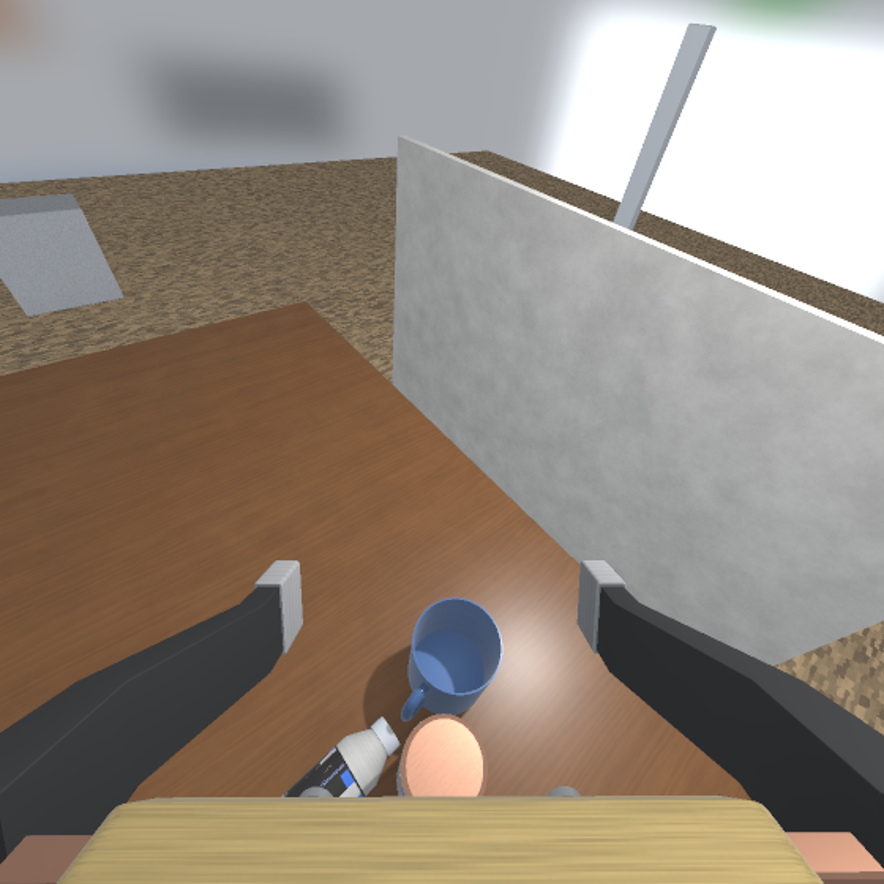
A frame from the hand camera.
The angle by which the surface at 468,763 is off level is 0°.
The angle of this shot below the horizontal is 46°.
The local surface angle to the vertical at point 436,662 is 90°.
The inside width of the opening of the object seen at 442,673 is 3.3 inches.
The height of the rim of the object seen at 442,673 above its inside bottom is 3.6 inches.
